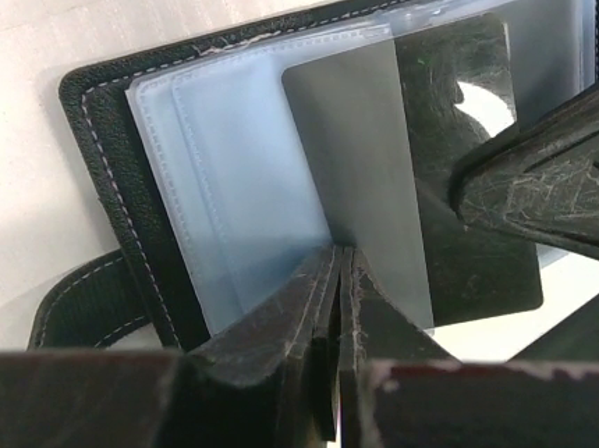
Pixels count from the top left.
Q: Let me know whether the surface at <3, 326> is farther from the camera than 180 millimetres.
A: No.
Q: Is the surface at <39, 231> nearer the camera than the surface at <365, 310> is?
A: No.
Q: What's the front-to-back distance from the surface at <159, 52> to the surface at <439, 252>, relative to the camera (mm)?
A: 37 millimetres.
Q: Check whether the distance from the camera to the surface at <371, 155> is below 70 millimetres.
A: No.
Q: What's the range from the camera to the surface at <460, 36> (mm)?
A: 136 millimetres.
Q: Between the surface at <159, 52> and the surface at <439, 252>, what's the distance (mm)?
A: 90 millimetres.
